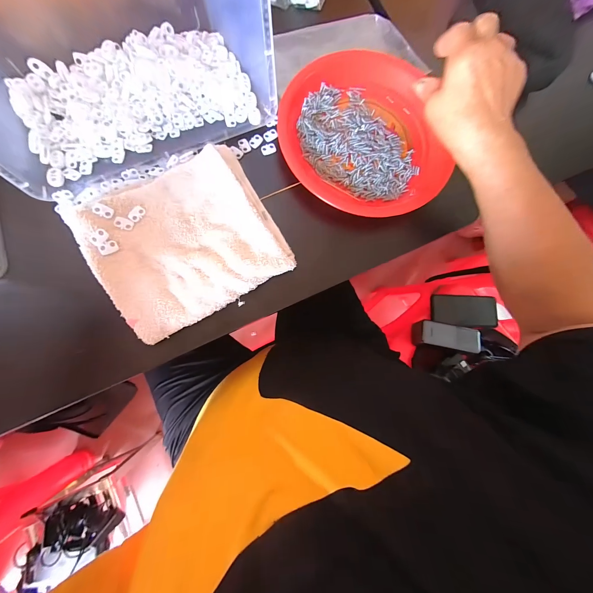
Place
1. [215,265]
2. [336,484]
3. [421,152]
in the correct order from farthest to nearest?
[421,152] > [215,265] > [336,484]

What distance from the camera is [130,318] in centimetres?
26.9

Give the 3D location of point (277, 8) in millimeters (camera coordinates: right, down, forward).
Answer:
(-27, -406, 354)

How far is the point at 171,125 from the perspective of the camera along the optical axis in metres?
0.308

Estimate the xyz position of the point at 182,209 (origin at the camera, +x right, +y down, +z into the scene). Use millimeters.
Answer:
(-133, -102, 292)

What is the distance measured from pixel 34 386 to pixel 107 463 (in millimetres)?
636

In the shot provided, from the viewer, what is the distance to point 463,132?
0.258m

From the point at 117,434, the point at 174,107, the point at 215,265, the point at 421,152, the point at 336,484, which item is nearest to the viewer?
the point at 336,484

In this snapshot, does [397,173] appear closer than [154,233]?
No

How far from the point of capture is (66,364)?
1.704 ft

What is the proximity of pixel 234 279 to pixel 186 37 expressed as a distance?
31.9 cm

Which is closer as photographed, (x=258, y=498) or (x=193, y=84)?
(x=258, y=498)

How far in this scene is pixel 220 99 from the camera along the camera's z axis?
1.038 ft

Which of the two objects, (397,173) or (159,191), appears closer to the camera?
(159,191)

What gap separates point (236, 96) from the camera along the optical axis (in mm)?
319

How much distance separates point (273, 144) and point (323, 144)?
0.066 m

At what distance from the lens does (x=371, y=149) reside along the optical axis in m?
0.334

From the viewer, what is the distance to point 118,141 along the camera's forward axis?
0.978 ft

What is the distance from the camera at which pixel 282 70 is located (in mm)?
334

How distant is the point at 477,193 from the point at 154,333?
0.381 meters

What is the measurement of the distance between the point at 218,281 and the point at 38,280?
35.5cm

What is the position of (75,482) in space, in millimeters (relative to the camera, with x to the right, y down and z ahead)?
(-723, 607, 820)

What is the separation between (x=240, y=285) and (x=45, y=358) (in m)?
0.478
